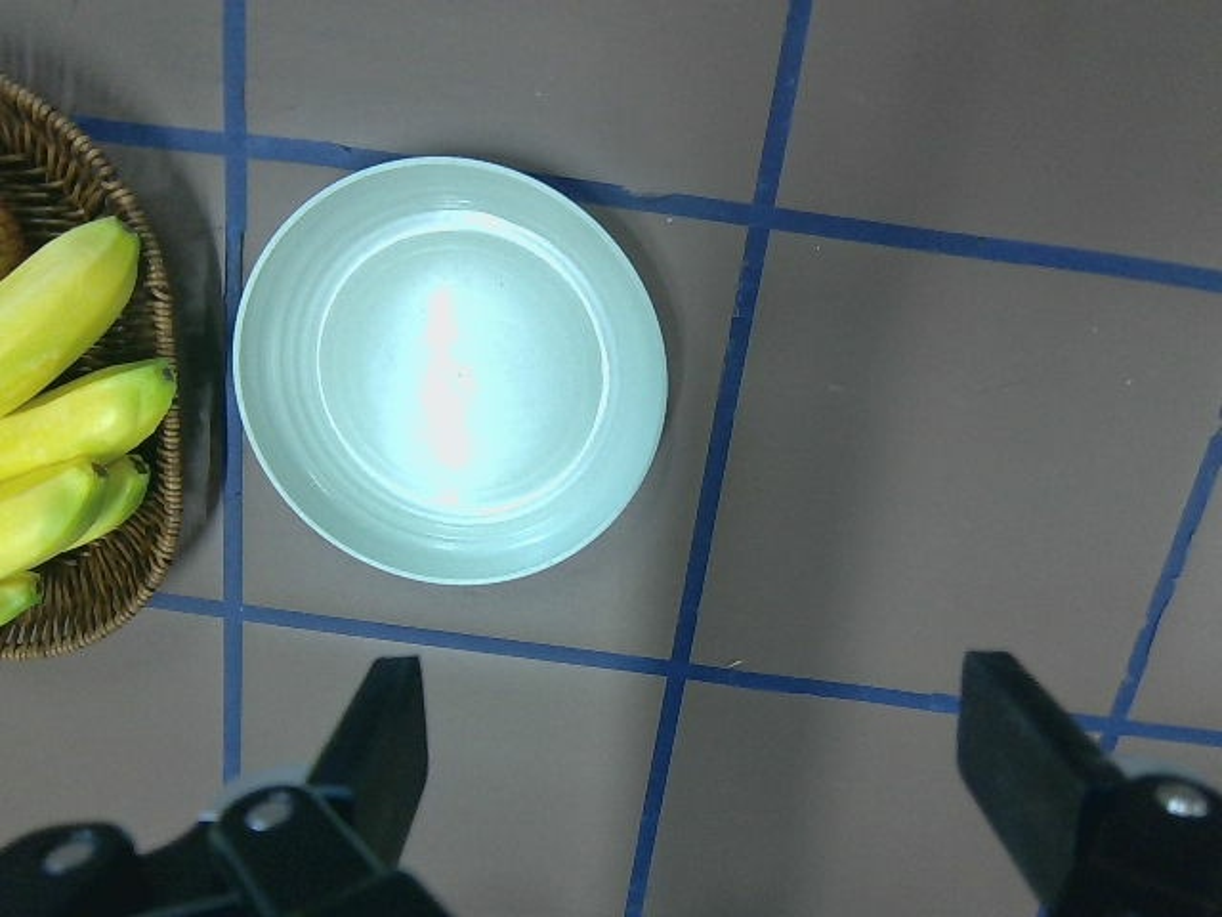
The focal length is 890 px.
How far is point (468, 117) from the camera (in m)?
0.394
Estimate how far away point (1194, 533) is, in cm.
44.7
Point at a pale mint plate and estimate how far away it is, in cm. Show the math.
Pixel: (447, 367)
Edges: (233, 370), (667, 370)
Span in pixels = 667 - 233 = 434 px
True span ≈ 19.6 cm
Depth = focal length × true span / span in pixels = 890 × 19.6 / 434 = 40.2 cm
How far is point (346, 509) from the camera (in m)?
0.430
